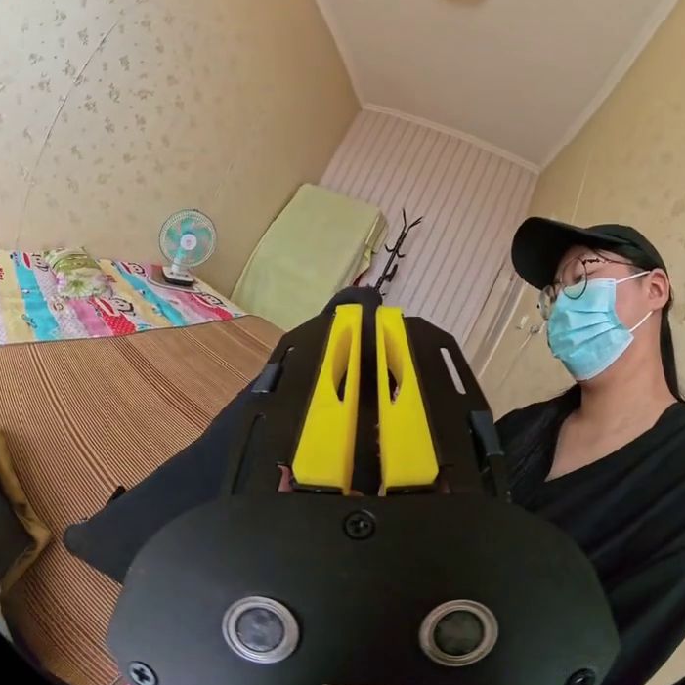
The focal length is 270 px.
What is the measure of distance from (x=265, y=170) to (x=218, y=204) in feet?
1.76

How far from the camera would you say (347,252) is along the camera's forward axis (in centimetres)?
239.6

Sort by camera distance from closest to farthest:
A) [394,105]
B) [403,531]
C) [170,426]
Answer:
[403,531], [170,426], [394,105]

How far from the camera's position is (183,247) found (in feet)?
5.01

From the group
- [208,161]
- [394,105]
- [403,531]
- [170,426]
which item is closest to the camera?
[403,531]

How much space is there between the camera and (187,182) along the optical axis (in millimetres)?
1494

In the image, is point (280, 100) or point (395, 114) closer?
point (280, 100)

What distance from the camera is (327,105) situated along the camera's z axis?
208.2 centimetres

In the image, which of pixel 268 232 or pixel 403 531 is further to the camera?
pixel 268 232

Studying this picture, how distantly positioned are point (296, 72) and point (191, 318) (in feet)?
6.87

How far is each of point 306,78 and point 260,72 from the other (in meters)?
0.56

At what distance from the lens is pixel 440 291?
2.56m

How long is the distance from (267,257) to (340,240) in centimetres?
72.8

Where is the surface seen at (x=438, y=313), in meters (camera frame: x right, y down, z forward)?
(0.937, -0.278, 2.581)

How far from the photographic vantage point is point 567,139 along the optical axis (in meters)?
1.46

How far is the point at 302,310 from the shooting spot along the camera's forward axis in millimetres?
2468

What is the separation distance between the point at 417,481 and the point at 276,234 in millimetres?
2755

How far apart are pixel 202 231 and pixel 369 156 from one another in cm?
211.0

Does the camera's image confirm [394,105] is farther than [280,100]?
Yes

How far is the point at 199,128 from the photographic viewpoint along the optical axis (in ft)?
4.30

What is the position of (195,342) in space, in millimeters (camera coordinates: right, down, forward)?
(-667, 12, 1168)

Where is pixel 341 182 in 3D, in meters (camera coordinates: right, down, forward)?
(-0.043, -1.755, 2.714)

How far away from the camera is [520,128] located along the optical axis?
1.73 m
